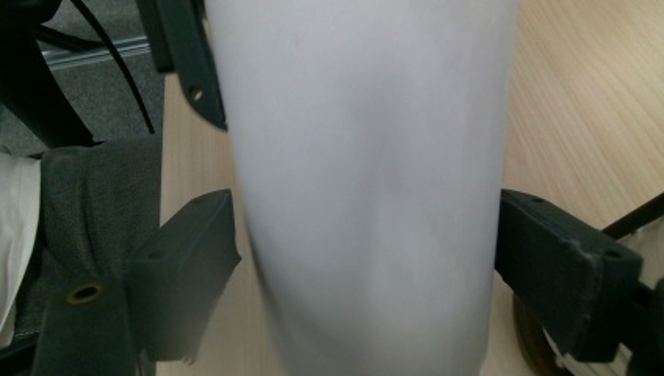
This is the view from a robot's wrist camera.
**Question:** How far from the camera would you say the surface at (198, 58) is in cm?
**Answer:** about 8.7 cm

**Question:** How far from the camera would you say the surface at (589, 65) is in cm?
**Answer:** about 27.9 cm

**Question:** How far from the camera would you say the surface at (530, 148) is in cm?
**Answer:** about 24.5 cm

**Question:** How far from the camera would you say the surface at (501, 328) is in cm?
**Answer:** about 19.4 cm

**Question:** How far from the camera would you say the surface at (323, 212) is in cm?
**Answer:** about 6.4 cm

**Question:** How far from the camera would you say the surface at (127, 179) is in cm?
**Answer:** about 30.8 cm

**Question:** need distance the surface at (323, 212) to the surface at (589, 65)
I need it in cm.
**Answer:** about 32.3 cm

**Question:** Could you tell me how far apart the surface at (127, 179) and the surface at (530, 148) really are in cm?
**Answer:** about 33.6 cm

